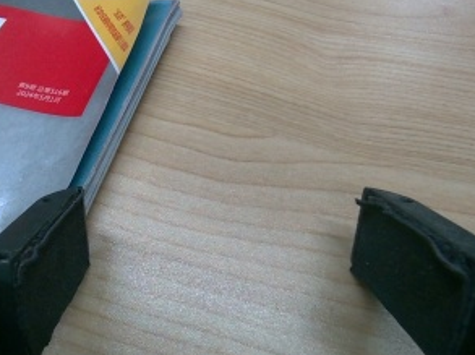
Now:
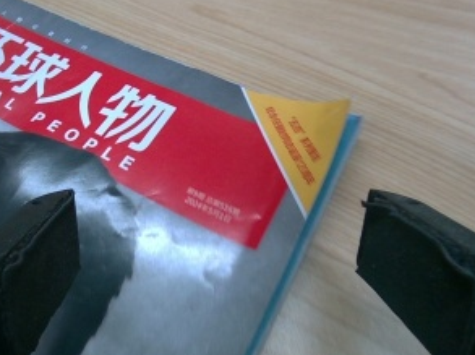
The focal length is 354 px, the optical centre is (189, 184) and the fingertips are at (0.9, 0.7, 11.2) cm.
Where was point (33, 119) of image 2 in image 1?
out of view
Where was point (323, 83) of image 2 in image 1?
out of view
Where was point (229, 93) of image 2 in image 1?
[59, 0]
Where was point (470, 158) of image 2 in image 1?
[279, 27]
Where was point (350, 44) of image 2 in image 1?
out of view
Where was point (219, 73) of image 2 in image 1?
out of view
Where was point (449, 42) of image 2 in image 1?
out of view
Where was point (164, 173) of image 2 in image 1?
out of view
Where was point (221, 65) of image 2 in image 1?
out of view
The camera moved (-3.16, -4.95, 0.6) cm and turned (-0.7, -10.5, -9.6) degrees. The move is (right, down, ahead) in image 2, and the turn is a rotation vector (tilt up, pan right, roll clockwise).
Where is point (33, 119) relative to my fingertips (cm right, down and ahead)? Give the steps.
Match in image 1: out of view, so can't triangulate
Depth ≈ 15.6 cm
Right of the camera = (x - centre x) * depth / focal length = (33 - 189) * 15.6 / 354 = -6.9 cm
Down from the camera = (y - centre y) * depth / focal length = (119 - 184) * 15.6 / 354 = -2.9 cm
Offset = (right, down, depth) - fingertips = (-6.9, -2.9, 15.6) - (0.9, 0.7, 11.2) = (-7.8, -3.6, 4.4) cm
If I closed now, would that point be between the fingertips? no
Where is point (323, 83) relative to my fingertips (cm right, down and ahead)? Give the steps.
Match in image 1: out of view, so can't triangulate
Depth ≈ 15.7 cm
Right of the camera = (x - centre x) * depth / focal length = (323 - 189) * 15.7 / 354 = 5.9 cm
Down from the camera = (y - centre y) * depth / focal length = (83 - 184) * 15.7 / 354 = -4.5 cm
Offset = (right, down, depth) - fingertips = (5.9, -4.5, 15.7) - (0.9, 0.7, 11.2) = (5.0, -5.2, 4.5) cm
If I closed now, would that point be between the fingertips? no
